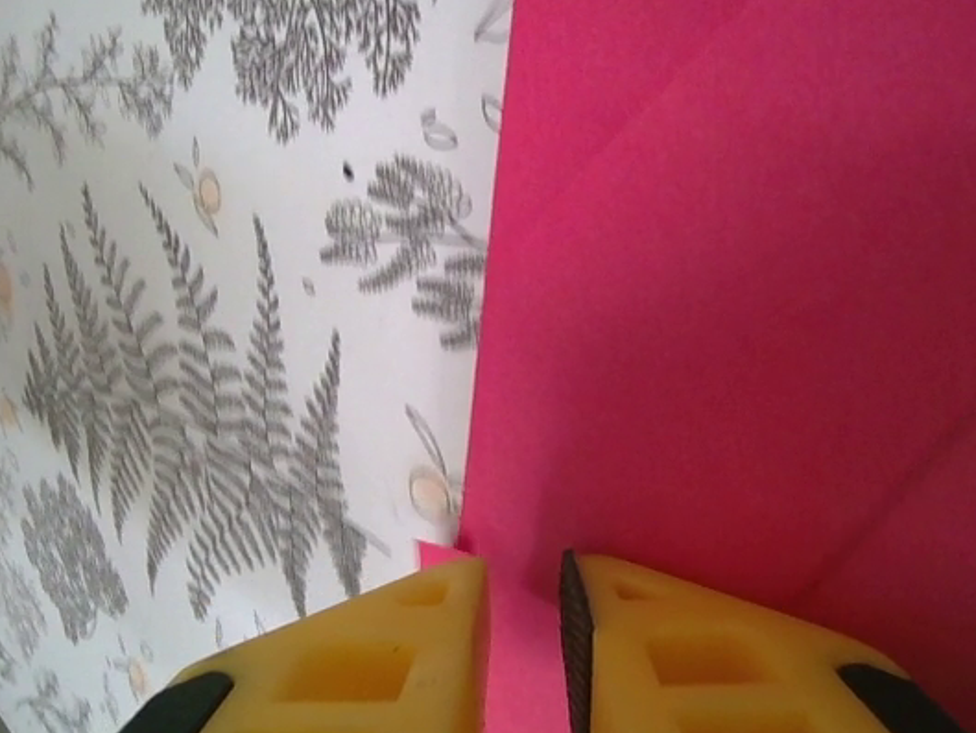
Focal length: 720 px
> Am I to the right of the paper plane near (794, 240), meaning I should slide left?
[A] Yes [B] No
B
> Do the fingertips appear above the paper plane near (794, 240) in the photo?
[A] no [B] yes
A
